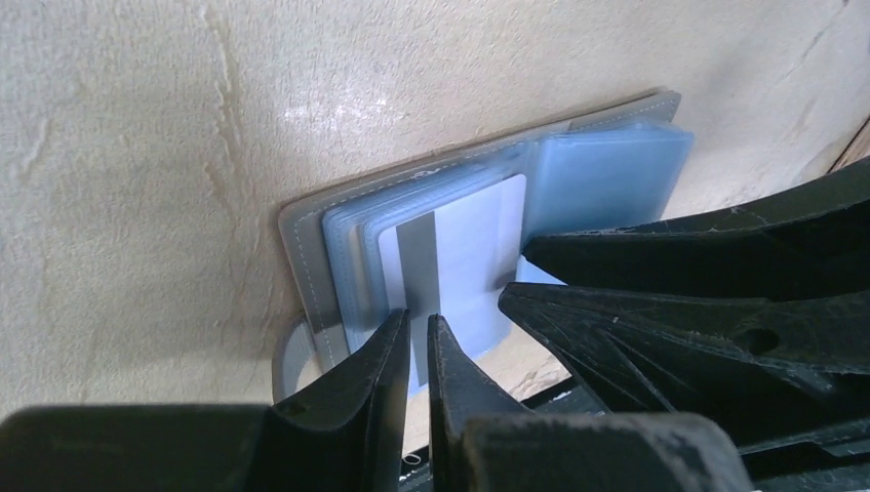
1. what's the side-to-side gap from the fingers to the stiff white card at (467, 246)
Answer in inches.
0.6 in right
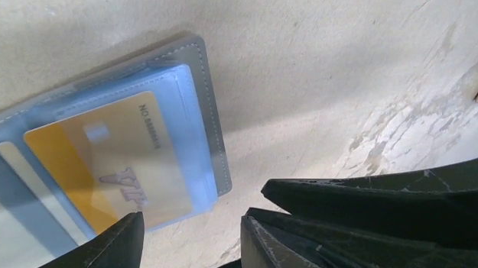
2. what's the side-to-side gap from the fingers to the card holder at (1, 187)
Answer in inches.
3.2 in left
